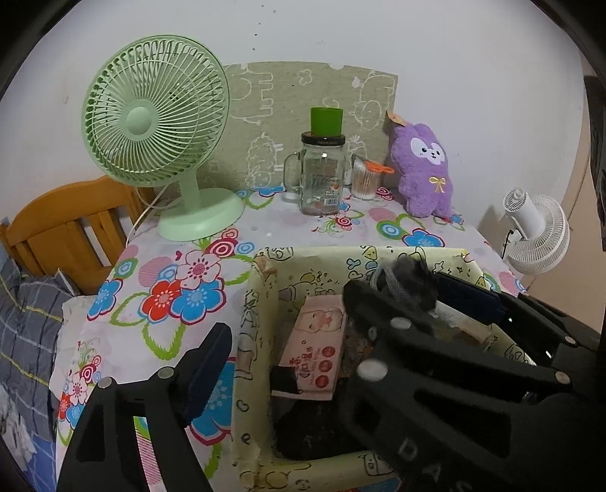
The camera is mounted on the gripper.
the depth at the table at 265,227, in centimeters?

about 37.8 cm

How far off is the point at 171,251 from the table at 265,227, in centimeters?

about 16.2 cm

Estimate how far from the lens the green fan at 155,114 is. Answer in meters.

about 0.181 m

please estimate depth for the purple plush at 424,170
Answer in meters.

about 0.389 m

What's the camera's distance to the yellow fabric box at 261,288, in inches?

about 6.2 in

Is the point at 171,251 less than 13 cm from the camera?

no

